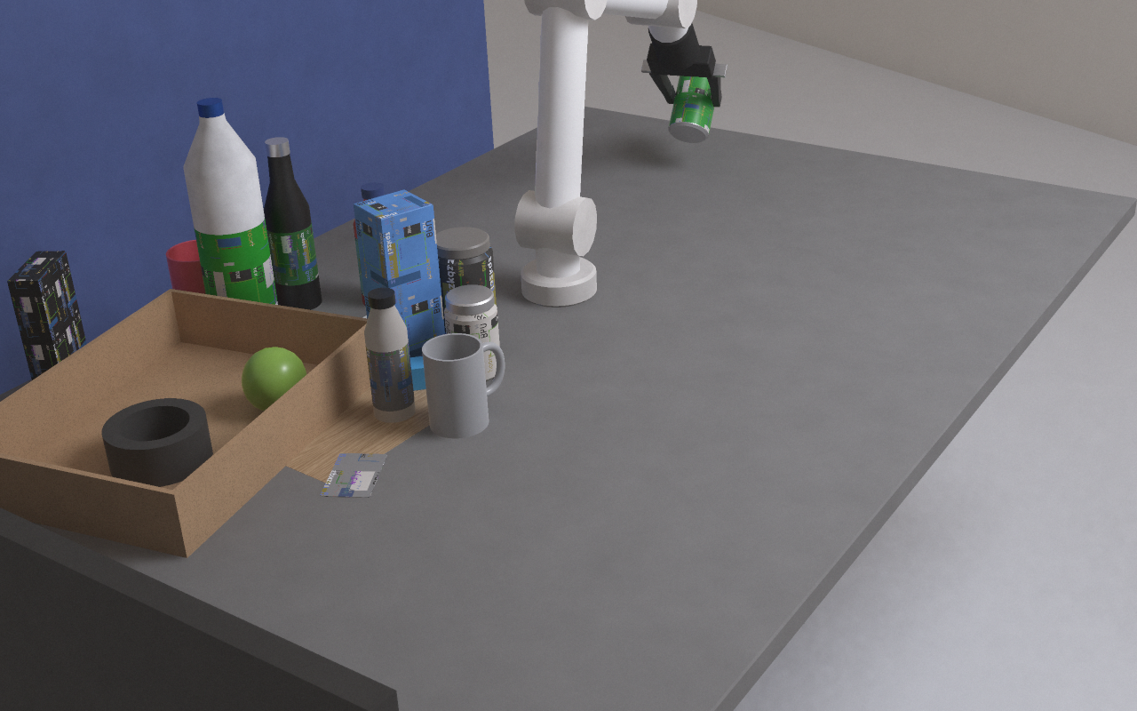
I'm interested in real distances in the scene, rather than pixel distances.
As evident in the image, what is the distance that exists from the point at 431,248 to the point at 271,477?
340 millimetres

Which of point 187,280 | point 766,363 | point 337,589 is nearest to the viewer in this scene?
point 337,589

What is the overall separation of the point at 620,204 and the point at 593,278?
0.336m

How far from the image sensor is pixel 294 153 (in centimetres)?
235.3

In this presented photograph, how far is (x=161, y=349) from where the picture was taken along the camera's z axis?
5.834 feet

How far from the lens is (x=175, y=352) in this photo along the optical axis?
1.788 metres

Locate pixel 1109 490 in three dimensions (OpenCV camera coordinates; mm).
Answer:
(1074, 267, 2783)

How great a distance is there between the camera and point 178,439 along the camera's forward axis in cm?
149.8

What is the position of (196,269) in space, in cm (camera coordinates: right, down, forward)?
(-48.1, -11.1, 181.6)

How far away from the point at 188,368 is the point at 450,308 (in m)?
0.357

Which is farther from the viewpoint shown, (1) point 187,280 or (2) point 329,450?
(1) point 187,280

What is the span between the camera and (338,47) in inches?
93.81

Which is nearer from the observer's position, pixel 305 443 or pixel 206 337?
pixel 305 443

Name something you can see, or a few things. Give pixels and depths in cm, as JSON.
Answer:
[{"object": "bottle", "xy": [227, 211], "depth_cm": 171.8}, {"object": "can", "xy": [692, 110], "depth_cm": 223.3}]

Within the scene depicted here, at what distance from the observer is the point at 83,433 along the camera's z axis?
1615mm

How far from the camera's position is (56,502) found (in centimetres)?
143.1

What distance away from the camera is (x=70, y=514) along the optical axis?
56.33 inches

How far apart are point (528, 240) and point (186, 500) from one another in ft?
2.108
